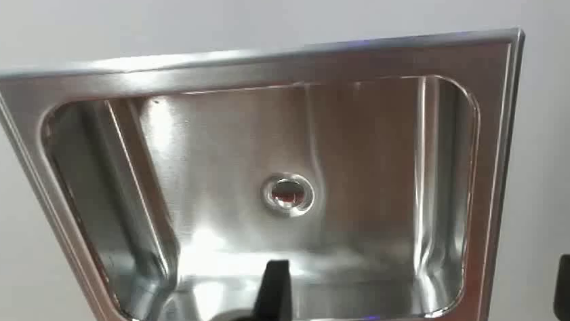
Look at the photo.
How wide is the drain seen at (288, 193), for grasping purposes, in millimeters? roughly 66 millimeters
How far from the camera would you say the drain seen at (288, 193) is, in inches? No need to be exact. roughly 25 inches
